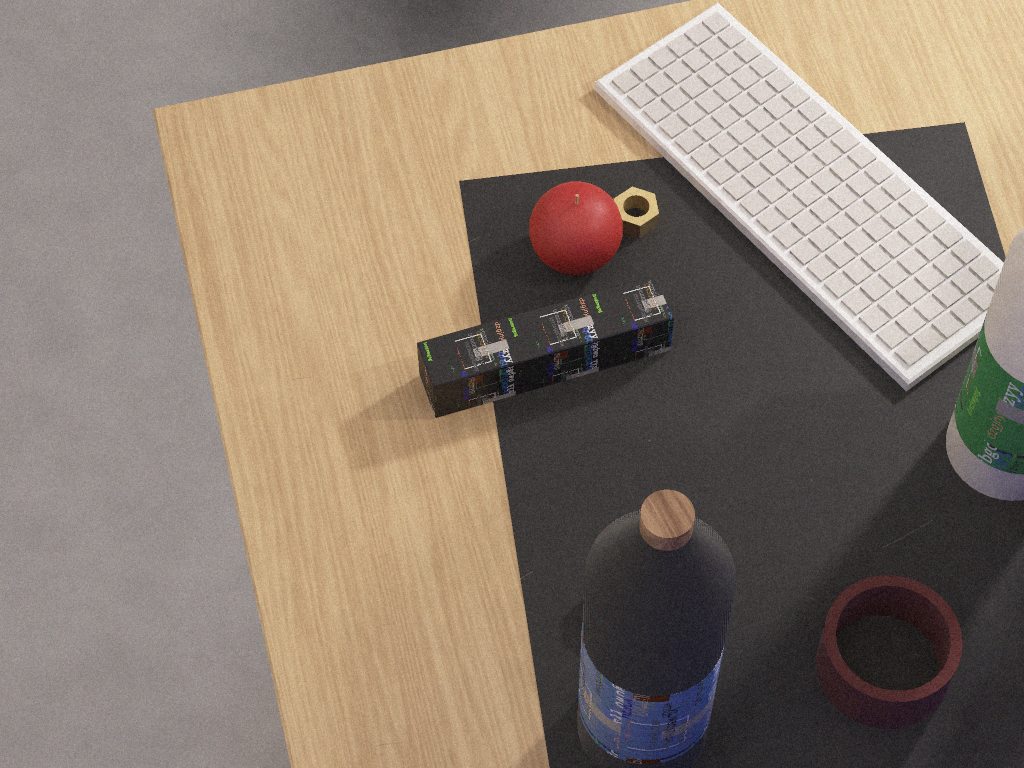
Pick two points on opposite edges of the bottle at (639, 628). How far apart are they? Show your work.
Real size ≈ 8.6 cm
Edges: (582, 626), (725, 633)
Size in pixels = √((725 − 582)² + (633 − 626)²) = 143 px
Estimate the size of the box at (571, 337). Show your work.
Real size ≈ 18.7 cm
Edges: (422, 381), (669, 309)
Size in pixels = √((669 − 422)² + (381 − 309)²) = 257 px
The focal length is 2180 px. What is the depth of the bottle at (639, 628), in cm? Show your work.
Distance from the camera = focal length × real size ÷ size in pixels = 2180 × 8.6 ÷ 143 = 131.1 cm
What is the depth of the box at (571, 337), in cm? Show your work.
Distance from the camera = focal length × real size ÷ size in pixels = 2180 × 18.7 ÷ 257 = 158.6 cm
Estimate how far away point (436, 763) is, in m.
1.456
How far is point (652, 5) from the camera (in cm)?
264.7
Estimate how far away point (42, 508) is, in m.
2.304
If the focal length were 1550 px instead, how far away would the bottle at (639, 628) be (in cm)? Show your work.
Distance from the camera = focal length × real size ÷ size in pixels = 1550 × 8.6 ÷ 143 = 93.2 cm
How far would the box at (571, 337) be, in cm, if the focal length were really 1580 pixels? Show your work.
Distance from the camera = focal length × real size ÷ size in pixels = 1580 × 18.7 ÷ 257 = 115.0 cm
